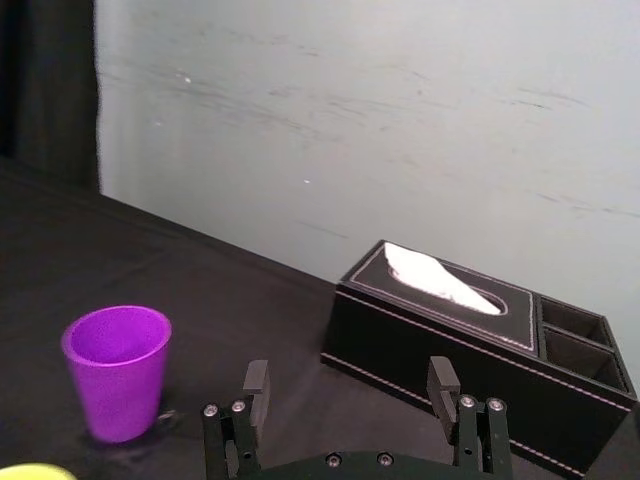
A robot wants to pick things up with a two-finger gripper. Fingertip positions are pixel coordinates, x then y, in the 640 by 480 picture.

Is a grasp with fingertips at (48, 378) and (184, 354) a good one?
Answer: Yes

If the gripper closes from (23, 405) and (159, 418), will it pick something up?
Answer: No

